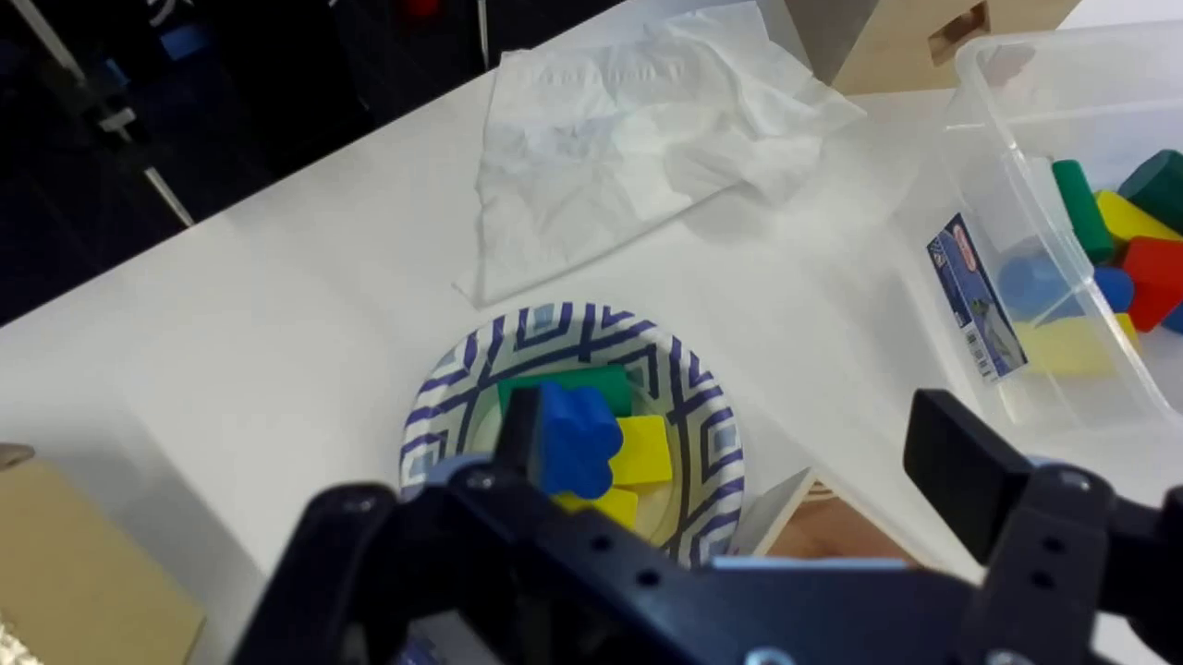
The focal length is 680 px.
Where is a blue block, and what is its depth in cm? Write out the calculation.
Location: (580, 440)
Edge pixels: (578, 496), (582, 388)
Size in pixels = √((582 − 578)² + (496 − 388)²) = 108 px
Real size ≈ 4.7 cm
Depth = focal length × real size / size in pixels = 680 × 4.7 / 108 = 29.6 cm
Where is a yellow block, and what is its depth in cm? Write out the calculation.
Location: (639, 465)
Edge pixels: (635, 417), (642, 483)
Size in pixels = √((642 − 635)² + (483 − 417)²) = 66 px
Real size ≈ 3.0 cm
Depth = focal length × real size / size in pixels = 680 × 3.0 / 66 = 30.9 cm
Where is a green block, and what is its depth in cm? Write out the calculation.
Location: (1086, 218)
Edge pixels: (1061, 161), (1104, 261)
Size in pixels = √((1104 − 1061)² + (261 − 161)²) = 109 px
Real size ≈ 6.6 cm
Depth = focal length × real size / size in pixels = 680 × 6.6 / 109 = 41.2 cm
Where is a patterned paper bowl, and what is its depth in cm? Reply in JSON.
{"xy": [560, 335], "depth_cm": 32.5}
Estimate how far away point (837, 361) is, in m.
0.378
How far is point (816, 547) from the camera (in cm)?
32.2
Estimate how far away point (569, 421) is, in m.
0.270
